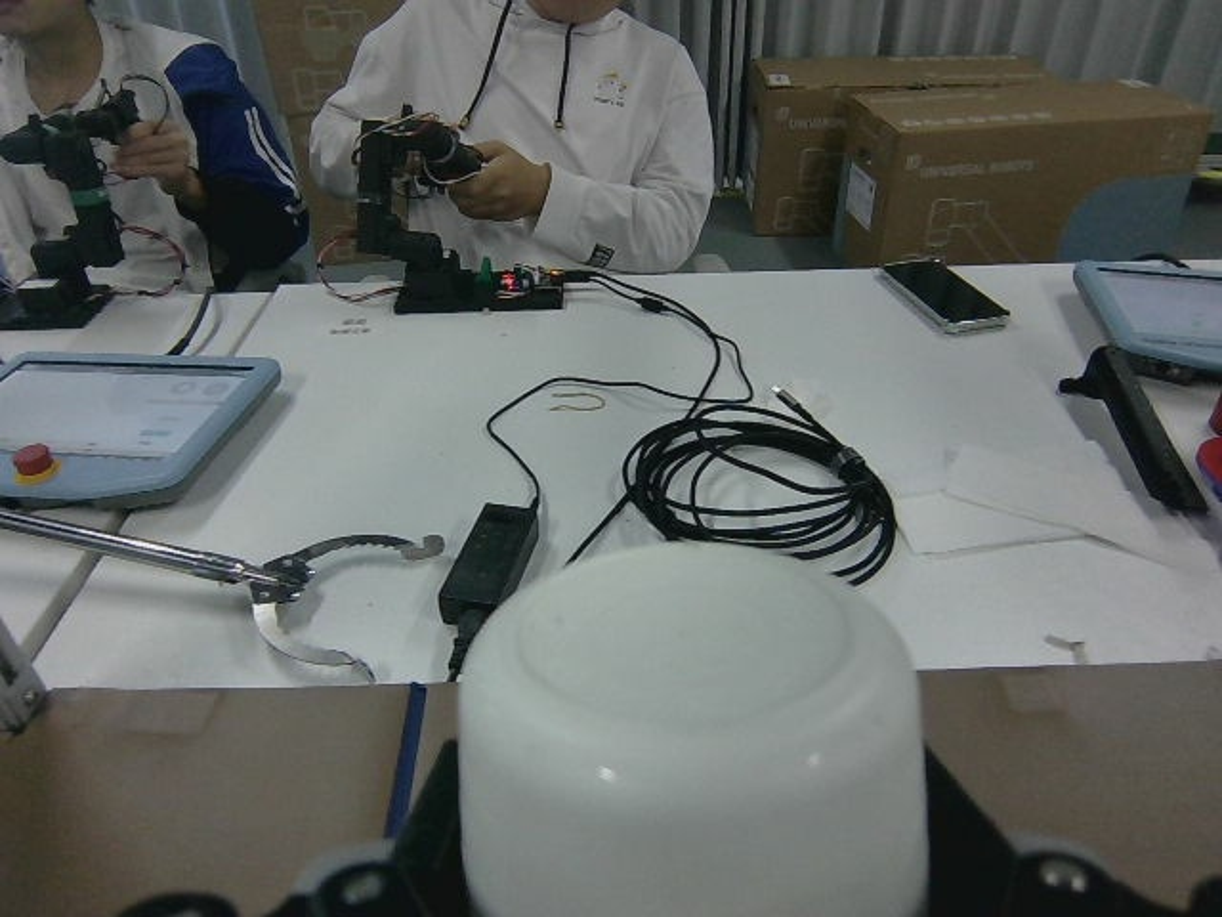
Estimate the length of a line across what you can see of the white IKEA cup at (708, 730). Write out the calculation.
True span: about 5.7 cm
Edge pixels: (459, 730), (919, 730)
Apparent span = 919 - 459 = 460 px
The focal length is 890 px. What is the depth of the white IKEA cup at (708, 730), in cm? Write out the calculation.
Distance from the camera = focal length * true span / apparent span = 890 * 5.7 / 460 = 11.0 cm
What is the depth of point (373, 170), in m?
1.03
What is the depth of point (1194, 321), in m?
0.91
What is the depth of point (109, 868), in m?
0.42
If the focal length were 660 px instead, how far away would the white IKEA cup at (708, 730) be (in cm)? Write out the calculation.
Distance from the camera = focal length * true span / apparent span = 660 * 5.7 / 460 = 8.2 cm
